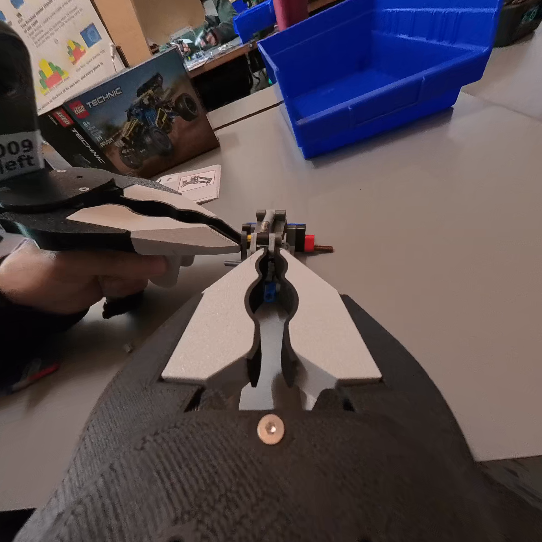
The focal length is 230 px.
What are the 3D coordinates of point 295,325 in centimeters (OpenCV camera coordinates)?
(0.9, 1.9, 8.0)

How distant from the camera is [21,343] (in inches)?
7.96

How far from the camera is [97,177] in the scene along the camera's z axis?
0.173m

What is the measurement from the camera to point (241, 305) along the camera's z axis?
0.089 meters

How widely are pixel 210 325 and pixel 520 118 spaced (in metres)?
0.351

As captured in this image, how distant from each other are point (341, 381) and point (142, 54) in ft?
1.924

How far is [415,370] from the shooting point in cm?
6.6

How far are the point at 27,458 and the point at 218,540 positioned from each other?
0.229 meters

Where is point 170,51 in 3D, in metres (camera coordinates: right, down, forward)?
(-0.146, -0.319, 0.330)

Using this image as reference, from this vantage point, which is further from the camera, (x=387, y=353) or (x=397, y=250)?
(x=397, y=250)

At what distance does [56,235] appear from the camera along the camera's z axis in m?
0.124

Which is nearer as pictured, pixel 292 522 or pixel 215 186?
pixel 292 522

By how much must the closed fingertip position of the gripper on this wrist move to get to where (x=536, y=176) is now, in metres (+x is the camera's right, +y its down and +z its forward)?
(0.210, -0.061, 0.027)

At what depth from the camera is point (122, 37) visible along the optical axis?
1.290 ft

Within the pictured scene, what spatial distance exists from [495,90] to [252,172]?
1.171 feet

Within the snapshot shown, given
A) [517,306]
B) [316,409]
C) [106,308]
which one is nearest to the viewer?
[316,409]

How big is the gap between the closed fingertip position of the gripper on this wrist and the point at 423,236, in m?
0.122

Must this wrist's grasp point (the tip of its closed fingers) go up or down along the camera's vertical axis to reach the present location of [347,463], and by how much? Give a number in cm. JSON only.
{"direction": "down", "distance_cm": 5.2}

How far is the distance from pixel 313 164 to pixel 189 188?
18.9cm

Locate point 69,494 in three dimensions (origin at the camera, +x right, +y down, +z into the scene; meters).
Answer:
(-0.039, 0.043, 0.043)

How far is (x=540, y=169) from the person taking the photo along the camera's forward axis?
18.2cm

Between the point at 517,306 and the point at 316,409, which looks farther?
the point at 517,306

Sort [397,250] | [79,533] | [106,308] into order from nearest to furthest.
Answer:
[79,533], [397,250], [106,308]

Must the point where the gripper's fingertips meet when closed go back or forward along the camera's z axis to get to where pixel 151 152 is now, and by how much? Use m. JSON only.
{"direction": "forward", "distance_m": 0.260}

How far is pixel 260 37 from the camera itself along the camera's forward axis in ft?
4.074

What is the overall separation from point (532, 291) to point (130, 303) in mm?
300

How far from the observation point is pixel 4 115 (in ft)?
0.433
